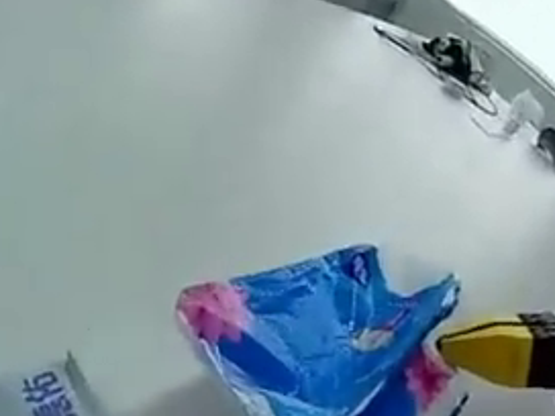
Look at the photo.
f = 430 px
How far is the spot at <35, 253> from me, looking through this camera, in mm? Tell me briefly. In camera coordinates, the spot at <35, 253> has a depth of 201 mm.
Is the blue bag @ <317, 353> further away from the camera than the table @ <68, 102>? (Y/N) N
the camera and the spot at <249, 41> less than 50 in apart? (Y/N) Y
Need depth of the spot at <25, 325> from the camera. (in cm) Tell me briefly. The camera sees the spot at <25, 325> at a depth of 17.1 cm.
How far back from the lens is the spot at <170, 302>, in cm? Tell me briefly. The spot at <170, 302> has a depth from the camera of 21.8 cm.
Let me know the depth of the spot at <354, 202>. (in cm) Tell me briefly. The spot at <354, 202> lies at roughly 36.9 cm from the camera.
